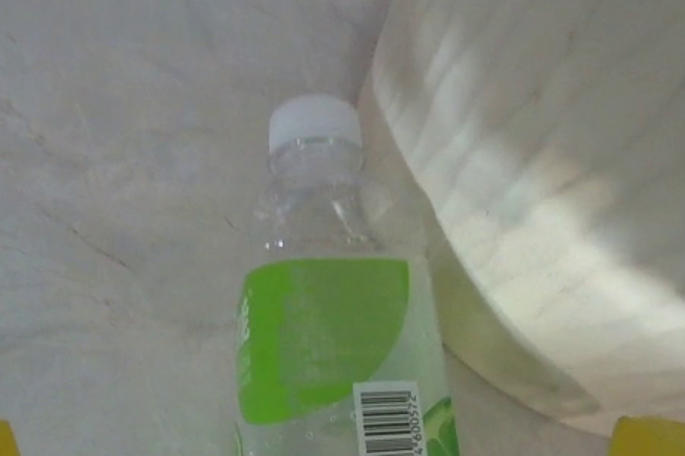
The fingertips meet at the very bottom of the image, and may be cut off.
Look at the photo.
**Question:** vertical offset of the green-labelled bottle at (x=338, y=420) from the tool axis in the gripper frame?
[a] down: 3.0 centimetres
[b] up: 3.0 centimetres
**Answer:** a

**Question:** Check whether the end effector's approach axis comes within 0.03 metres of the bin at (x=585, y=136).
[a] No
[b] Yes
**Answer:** a

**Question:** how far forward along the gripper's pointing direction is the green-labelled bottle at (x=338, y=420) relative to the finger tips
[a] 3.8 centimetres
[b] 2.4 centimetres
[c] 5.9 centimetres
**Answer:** a

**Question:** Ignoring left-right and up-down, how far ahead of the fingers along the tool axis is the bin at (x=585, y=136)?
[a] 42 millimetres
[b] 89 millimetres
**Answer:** a

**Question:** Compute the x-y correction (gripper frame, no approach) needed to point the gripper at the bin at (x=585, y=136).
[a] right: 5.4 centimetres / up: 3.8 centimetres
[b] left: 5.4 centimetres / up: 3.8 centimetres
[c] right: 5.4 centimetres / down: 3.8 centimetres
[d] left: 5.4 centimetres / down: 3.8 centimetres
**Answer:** a

